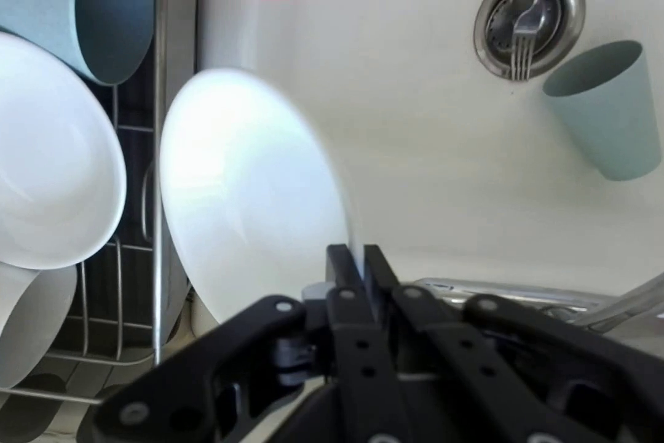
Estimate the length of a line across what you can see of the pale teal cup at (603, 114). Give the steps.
Actual size ≈ 14.9 cm
Edge pixels: (589, 50), (619, 180)
Size in pixels = sqrt((619 - 589)^2 + (180 - 50)^2) = 133 px
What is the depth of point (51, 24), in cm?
20.4
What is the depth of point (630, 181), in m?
0.533
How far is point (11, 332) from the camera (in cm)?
28.9
